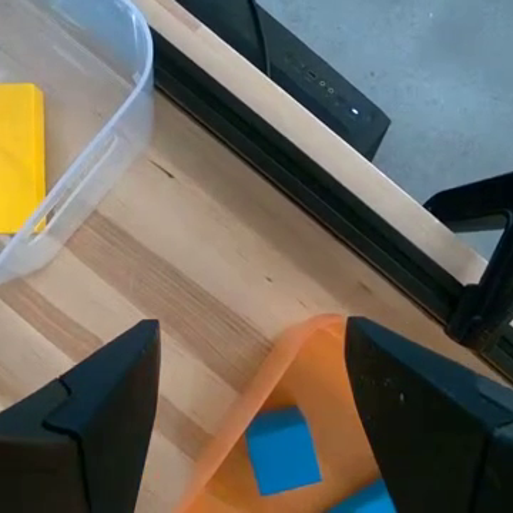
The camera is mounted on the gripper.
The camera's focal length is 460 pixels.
From the orange tray seen at (301, 378), is the gripper toward the right or left edge of the image?
Options: left | right
Answer: left
Looking at the photo, should the gripper move up or down to increase its distance from the blue cube seen at (280, 441)?
Options: up | down
Answer: up
Tell me: right or left, which direction moves the gripper toward the blue cube seen at (280, 441)?
Options: left | right
Answer: right
